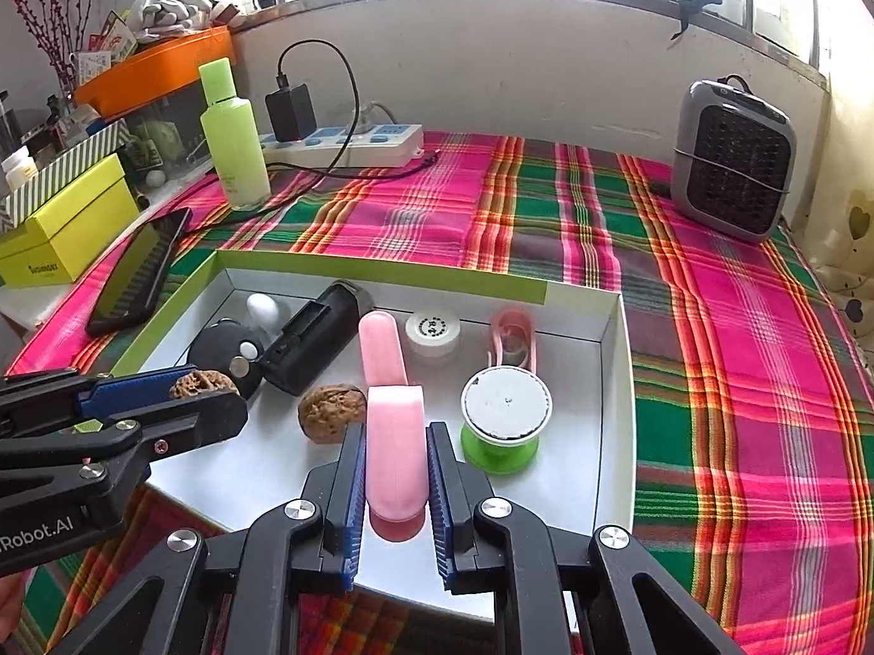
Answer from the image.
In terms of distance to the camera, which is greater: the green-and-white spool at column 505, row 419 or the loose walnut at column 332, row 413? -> The loose walnut
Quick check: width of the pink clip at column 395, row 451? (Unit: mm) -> 18 millimeters
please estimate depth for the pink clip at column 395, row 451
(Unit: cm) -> 10.6 centimeters
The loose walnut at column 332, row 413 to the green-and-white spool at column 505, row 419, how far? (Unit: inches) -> 2.7 inches
